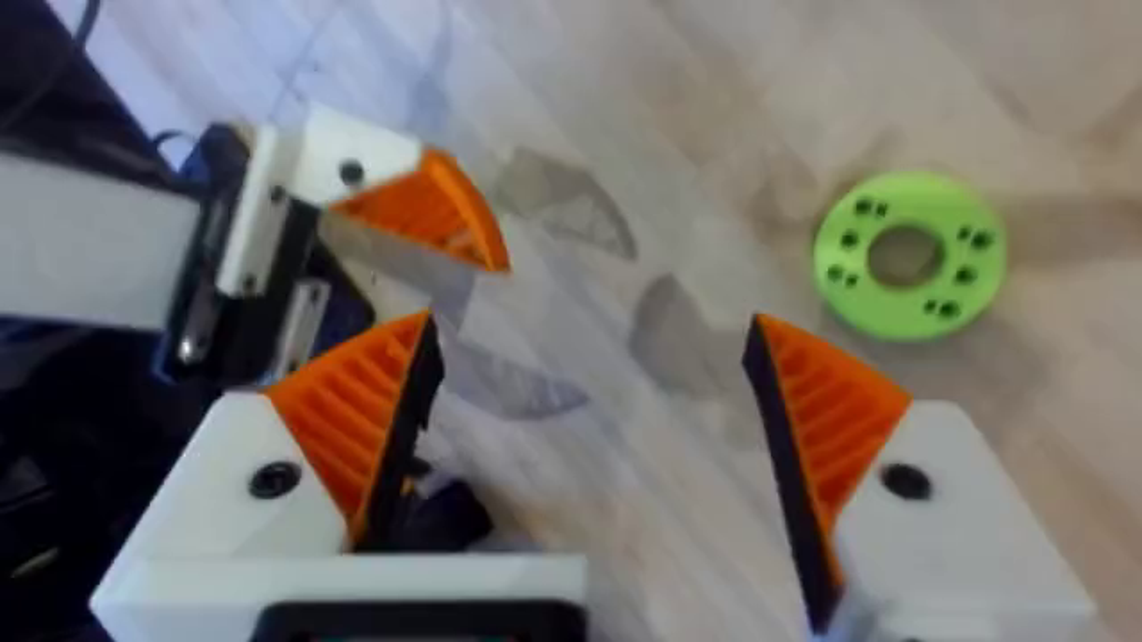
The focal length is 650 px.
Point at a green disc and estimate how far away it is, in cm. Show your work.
Pixel: (918, 202)
Edges: (910, 172), (910, 339)
Span in the image = 339 − 172 = 167 px
Physical span ≈ 8.6 cm
Distance = focal length × physical span ÷ span in the image = 650 × 8.6 ÷ 167 = 33.5 cm
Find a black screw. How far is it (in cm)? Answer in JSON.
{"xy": [275, 480], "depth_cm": 14.1}
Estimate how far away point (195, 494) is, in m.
0.136
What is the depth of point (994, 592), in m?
0.086
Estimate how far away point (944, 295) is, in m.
0.330
